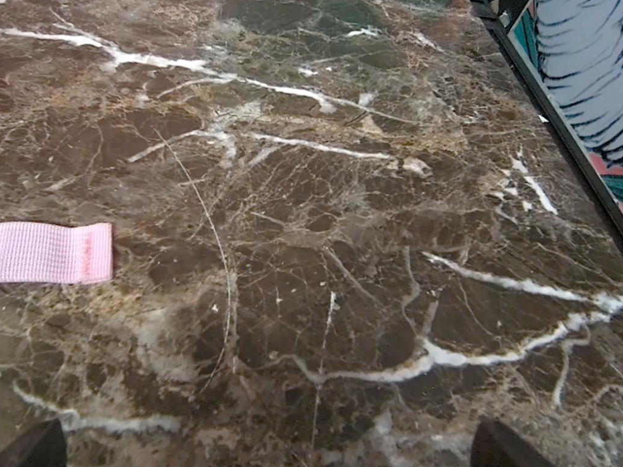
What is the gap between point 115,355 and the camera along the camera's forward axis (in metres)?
0.151

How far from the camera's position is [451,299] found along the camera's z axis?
202 millimetres

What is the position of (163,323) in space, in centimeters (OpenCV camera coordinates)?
(-6.1, 3.4, 16.2)

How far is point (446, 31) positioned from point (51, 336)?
334 mm

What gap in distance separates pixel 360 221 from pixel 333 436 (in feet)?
0.314

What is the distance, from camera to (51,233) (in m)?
0.165

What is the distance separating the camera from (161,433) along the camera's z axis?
0.142 m

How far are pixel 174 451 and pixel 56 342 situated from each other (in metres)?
0.059

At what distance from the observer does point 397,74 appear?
28.9 cm

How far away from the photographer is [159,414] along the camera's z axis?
0.145 metres

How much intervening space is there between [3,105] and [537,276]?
11.42 inches

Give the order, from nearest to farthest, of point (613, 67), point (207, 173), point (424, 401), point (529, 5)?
point (424, 401)
point (207, 173)
point (613, 67)
point (529, 5)

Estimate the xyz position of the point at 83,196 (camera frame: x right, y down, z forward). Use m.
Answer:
(-0.109, -0.016, 0.182)

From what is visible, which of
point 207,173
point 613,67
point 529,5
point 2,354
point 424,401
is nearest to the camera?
point 2,354

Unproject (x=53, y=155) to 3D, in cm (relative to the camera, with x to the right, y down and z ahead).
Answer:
(-13.0, -3.6, 18.9)

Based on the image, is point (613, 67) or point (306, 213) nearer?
point (306, 213)

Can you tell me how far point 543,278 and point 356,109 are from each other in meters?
0.134

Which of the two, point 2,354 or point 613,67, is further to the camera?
point 613,67

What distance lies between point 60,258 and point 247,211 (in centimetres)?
8.6

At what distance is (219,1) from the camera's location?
0.949ft

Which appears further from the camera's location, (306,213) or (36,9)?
(36,9)

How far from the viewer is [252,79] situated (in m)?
0.252

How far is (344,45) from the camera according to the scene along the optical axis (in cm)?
29.3
